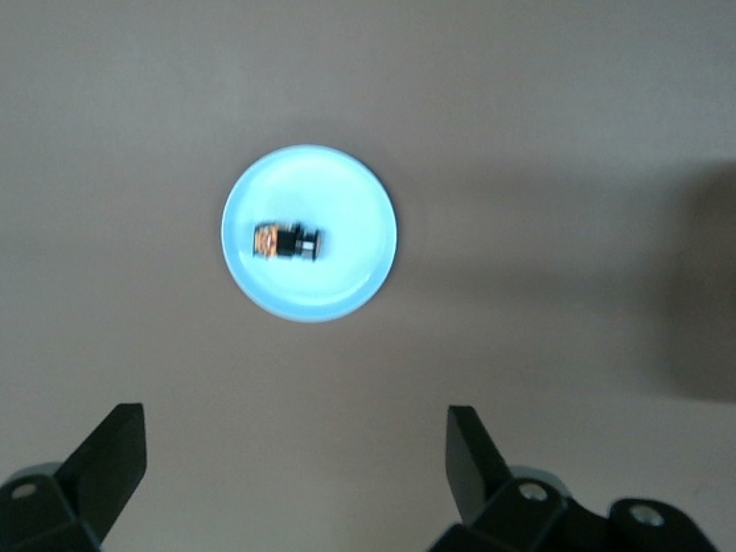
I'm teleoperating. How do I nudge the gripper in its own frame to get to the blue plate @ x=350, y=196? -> 3.4 cm right, 7.6 cm up and 38.2 cm forward
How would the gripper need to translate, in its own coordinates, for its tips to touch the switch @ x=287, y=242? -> 3.2 cm left, 2.8 cm up and 36.9 cm forward
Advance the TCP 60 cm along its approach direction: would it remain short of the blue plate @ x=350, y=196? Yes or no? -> No
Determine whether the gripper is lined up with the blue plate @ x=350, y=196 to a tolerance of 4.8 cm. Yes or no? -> No
